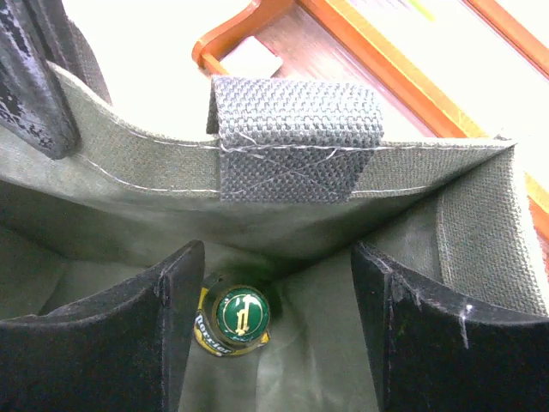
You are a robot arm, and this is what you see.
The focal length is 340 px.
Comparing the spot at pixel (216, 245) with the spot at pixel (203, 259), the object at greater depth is the spot at pixel (216, 245).
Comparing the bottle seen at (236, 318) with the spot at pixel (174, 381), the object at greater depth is the bottle seen at (236, 318).
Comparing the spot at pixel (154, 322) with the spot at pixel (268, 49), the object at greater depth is the spot at pixel (268, 49).
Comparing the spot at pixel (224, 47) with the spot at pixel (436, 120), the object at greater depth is the spot at pixel (224, 47).
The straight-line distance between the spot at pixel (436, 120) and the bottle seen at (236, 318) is 215 mm.
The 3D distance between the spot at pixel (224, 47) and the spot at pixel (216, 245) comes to 304 mm.
